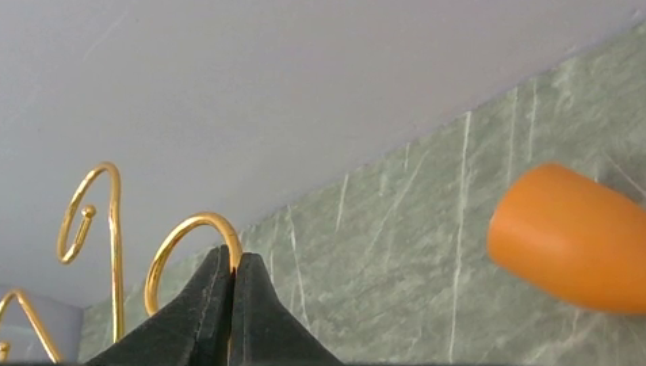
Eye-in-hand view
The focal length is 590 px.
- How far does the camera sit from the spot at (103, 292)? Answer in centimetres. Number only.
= 97
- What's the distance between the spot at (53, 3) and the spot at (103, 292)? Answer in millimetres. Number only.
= 649
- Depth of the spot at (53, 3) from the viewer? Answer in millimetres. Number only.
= 433
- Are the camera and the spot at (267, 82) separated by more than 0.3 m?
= yep
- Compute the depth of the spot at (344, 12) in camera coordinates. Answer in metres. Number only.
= 0.46
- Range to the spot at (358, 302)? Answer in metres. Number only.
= 0.57
